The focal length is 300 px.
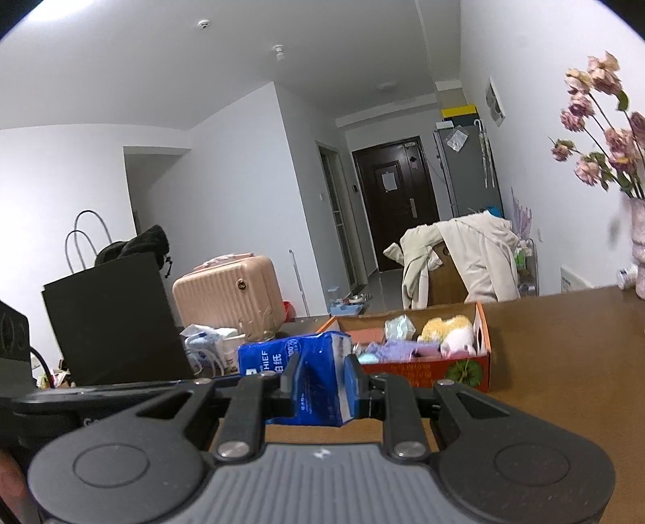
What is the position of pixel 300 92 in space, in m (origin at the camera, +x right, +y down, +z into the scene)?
(-0.281, -2.420, 3.060)

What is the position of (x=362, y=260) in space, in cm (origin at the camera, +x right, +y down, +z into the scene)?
(58.2, -46.3, 450.5)

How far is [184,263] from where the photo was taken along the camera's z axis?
12.270 ft

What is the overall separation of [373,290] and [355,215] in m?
1.253

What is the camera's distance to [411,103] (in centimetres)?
379.8

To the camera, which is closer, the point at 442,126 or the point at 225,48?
the point at 225,48

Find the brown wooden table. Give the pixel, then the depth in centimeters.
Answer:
[565,362], 36.0 centimeters

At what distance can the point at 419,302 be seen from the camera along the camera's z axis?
1.245 meters

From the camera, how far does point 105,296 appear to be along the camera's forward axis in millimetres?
446

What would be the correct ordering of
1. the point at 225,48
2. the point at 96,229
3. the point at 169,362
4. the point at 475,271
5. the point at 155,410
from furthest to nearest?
the point at 96,229
the point at 225,48
the point at 475,271
the point at 169,362
the point at 155,410

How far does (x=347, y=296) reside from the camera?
377.2cm

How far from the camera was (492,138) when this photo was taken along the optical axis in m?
2.227

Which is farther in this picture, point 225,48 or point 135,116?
point 135,116

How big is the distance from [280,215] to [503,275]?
2425mm

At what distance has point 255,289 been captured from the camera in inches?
30.64

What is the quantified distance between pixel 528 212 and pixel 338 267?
231.6cm

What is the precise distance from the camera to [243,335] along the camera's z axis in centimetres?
71.9

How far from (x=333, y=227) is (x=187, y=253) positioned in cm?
194.5
